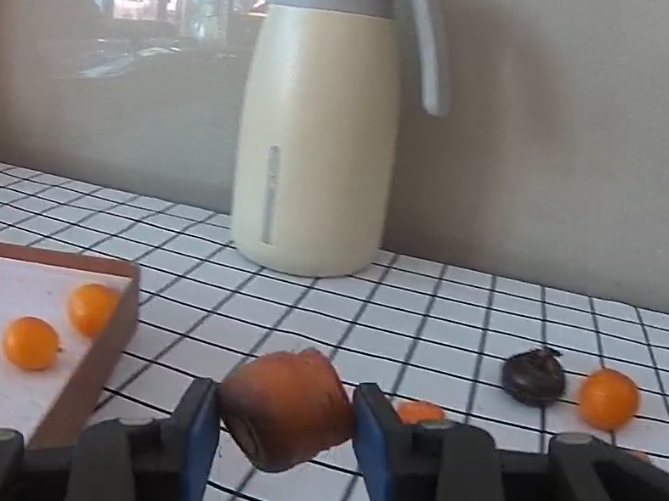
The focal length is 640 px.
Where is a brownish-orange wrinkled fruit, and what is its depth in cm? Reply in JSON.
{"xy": [285, 403], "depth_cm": 13.3}
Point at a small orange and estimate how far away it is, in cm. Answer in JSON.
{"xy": [30, 342], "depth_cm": 34.2}
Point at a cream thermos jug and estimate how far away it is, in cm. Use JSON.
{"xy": [323, 89], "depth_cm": 48.1}
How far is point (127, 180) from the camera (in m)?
0.74
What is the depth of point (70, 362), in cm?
36.3
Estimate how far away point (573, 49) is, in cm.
52.3
